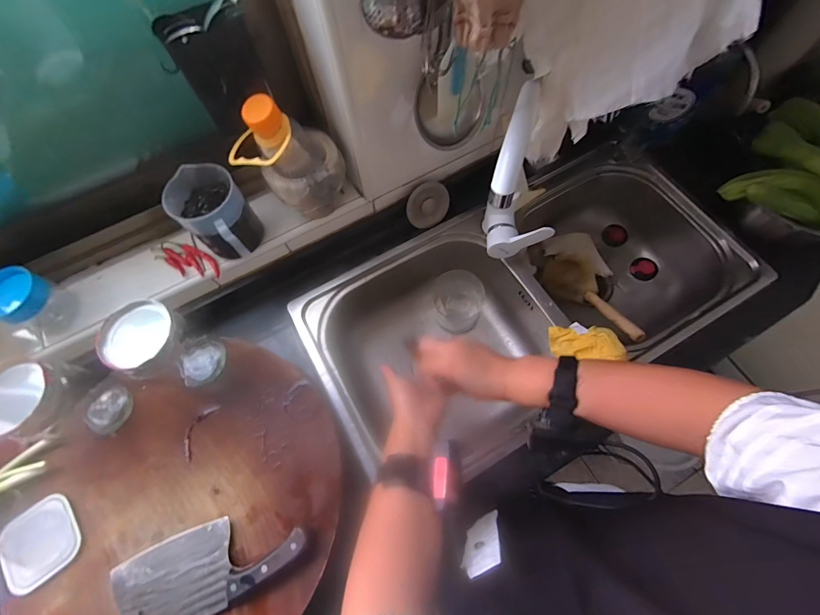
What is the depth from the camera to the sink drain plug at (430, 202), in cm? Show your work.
Edges: (428, 181), (428, 228)
True size across the view ≈ 8.7 cm
Size in pixels = 228 - 181 = 47 px
Focal length ≈ 360 px
Distance = focal length · true size / size in pixels = 360 · 8.7 / 47 = 66.6 cm
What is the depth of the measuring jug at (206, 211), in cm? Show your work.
Edges: (174, 174), (260, 244)
True size across the view ≈ 16.6 cm
Size in pixels = √((260 - 174)² + (244 - 174)²) = 111 px
Distance = focal length · true size / size in pixels = 360 · 16.6 / 111 = 53.8 cm
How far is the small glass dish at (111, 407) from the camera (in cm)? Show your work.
Edges: (109, 385), (109, 434)
True size across the view ≈ 7.2 cm
Size in pixels = 434 - 385 = 49 px
Distance = focal length · true size / size in pixels = 360 · 7.2 / 49 = 52.9 cm
